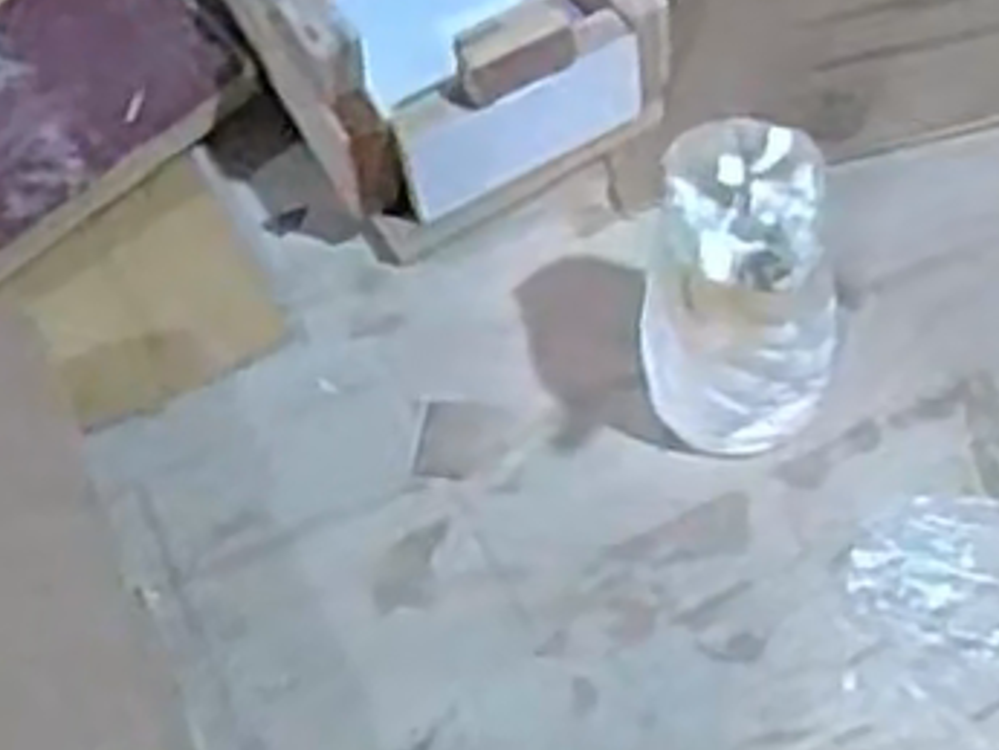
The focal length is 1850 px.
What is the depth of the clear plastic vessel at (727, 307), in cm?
62.2
